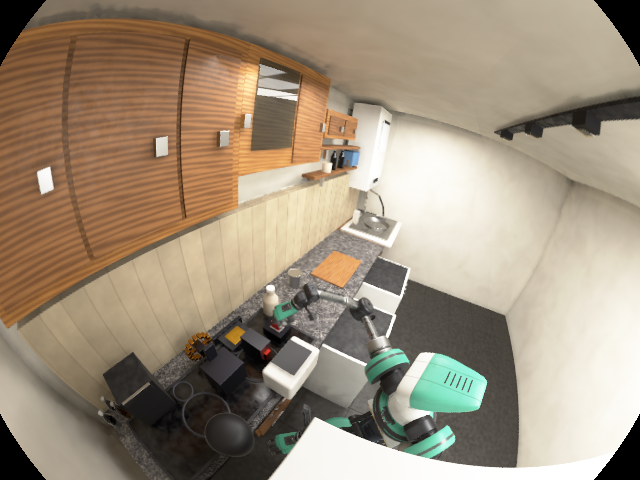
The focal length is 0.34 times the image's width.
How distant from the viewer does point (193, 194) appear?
0.819m

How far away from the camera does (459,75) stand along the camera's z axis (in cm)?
75.5

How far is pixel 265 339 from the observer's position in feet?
3.621

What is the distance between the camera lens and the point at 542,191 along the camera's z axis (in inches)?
76.63

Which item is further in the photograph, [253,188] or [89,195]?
[253,188]

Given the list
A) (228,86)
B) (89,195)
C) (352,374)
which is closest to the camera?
(89,195)

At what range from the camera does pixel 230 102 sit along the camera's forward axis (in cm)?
78.7

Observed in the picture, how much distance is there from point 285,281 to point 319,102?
57.13 inches

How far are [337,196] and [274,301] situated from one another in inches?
59.75

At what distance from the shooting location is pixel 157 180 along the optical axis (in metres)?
0.642

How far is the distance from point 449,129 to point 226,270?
3151 millimetres

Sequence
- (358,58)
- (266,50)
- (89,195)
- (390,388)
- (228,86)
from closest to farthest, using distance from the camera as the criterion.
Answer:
(89,195) < (390,388) < (228,86) < (266,50) < (358,58)

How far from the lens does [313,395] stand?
1726 mm

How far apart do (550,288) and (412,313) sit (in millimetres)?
2179

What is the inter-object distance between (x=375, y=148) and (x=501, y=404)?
3.549 metres

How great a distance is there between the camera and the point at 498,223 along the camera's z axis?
2501 mm

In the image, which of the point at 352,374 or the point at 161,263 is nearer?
the point at 161,263

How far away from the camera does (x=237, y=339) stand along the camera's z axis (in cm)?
118.7

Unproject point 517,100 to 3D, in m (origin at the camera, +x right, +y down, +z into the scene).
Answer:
(1.087, -0.768, 0.675)

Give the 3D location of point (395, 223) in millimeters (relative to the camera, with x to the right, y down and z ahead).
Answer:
(1153, -252, 3214)

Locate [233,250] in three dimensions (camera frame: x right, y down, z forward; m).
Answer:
(-0.531, 0.065, 1.277)

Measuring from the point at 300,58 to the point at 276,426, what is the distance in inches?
110.43

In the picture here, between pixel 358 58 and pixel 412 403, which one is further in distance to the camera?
pixel 358 58
